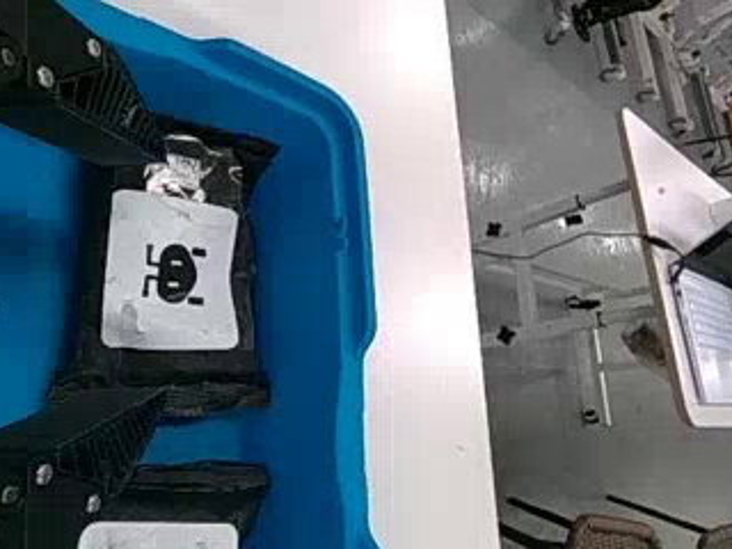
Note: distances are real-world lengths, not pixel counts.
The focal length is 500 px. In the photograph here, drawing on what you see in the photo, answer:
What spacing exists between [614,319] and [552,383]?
3.096 feet

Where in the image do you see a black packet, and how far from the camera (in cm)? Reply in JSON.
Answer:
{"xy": [188, 367], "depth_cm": 20.7}

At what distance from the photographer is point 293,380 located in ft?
0.745

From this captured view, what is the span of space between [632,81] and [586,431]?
101.16 inches

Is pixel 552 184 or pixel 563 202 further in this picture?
pixel 552 184

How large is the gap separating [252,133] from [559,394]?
1.908 metres

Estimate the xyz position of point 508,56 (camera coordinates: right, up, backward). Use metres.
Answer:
(0.648, 0.999, -2.293)

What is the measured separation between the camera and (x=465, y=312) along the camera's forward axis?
392 millimetres

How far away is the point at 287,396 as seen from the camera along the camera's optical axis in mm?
228

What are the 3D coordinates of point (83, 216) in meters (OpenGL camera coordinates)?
(-0.126, 0.026, -0.213)

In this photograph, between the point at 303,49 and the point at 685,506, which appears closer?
the point at 303,49

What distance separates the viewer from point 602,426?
205.6 centimetres

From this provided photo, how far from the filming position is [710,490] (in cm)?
270.7

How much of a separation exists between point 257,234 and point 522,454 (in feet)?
5.328

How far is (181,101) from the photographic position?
0.213m

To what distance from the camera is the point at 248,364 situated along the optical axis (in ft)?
0.739

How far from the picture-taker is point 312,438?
212 millimetres

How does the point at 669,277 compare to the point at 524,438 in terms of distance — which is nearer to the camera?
the point at 669,277
